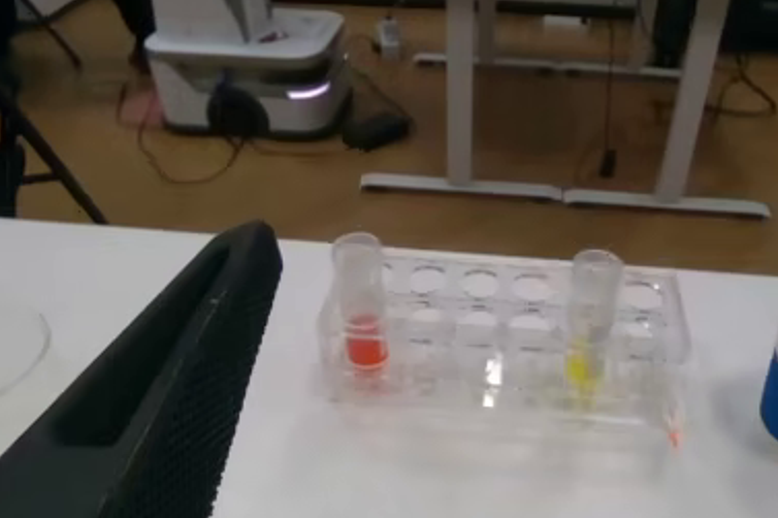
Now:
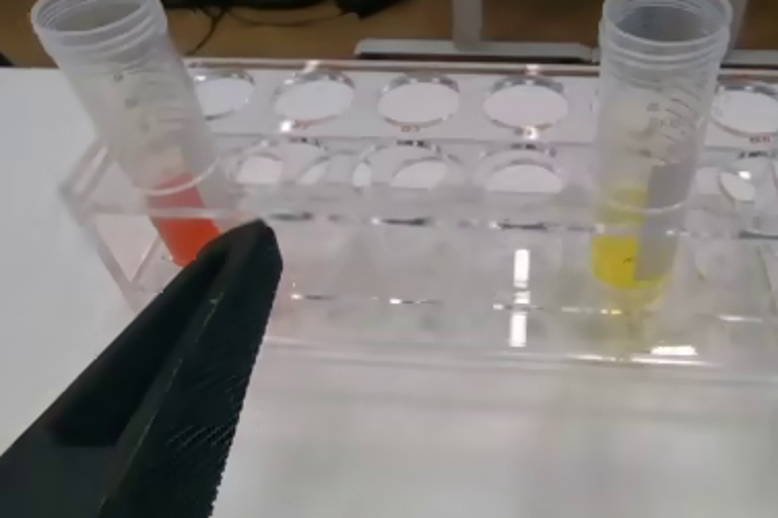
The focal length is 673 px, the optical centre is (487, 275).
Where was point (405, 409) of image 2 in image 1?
[466, 441]
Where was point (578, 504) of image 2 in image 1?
[555, 487]
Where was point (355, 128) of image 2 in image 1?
[448, 297]
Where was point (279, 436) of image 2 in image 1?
[402, 453]
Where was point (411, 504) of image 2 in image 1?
[473, 485]
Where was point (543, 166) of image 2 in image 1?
[541, 320]
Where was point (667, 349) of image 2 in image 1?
[601, 415]
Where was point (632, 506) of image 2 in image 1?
[581, 488]
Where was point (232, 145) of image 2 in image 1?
[388, 304]
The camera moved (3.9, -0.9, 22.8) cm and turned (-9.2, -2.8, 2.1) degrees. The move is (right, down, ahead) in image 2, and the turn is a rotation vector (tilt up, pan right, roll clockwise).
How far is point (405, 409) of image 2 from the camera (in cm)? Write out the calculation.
Match in image 1: (466, 441)
Lens distortion: small
Without the rotation = (466, 441) rotated by (9.2, 2.8, -2.1) degrees = (503, 330)
Disparity in x = 503 − 405 = 98 px
Pixels from centre = 503 − 487 = 16 px
Depth = (focal length × move right − pixels from centre × move ahead) / disparity = (673 × 3.9 − 16 × 22.8) / 98 = (2624.7 − 364.8) / 98 = 2259.9 / 98 = 23.1 cm
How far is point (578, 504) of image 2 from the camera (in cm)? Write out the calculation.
Match in image 1: (555, 487)
Lens distortion: small
Without the rotation = (555, 487) rotated by (9.2, 2.8, -2.1) degrees = (591, 371)
Disparity in y = 371 − 504 = -133 px
Pixels from centre = 371 − 275 = 96 px
Depth = (focal length × move down − pixels from centre × move ahead) / disparity = (673 × (-0.9) − 96 × 22.8) / (-133) = (-605.7 − 2188.8) / (-133) = -2794.5 / (-133) = 21.0 cm
